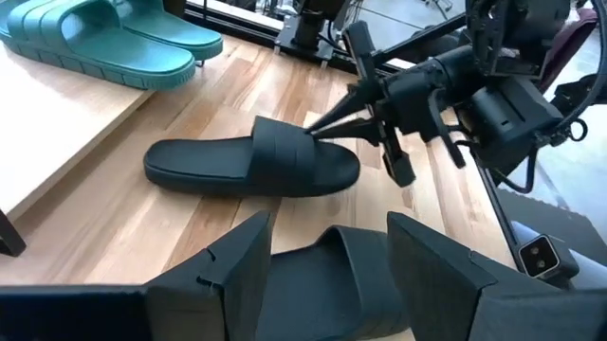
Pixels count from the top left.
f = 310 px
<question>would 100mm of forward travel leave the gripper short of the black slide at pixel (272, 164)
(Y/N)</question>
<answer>Y.</answer>
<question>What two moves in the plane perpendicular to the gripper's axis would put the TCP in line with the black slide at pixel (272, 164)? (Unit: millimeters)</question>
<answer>Left: 47mm, down: 50mm.</answer>
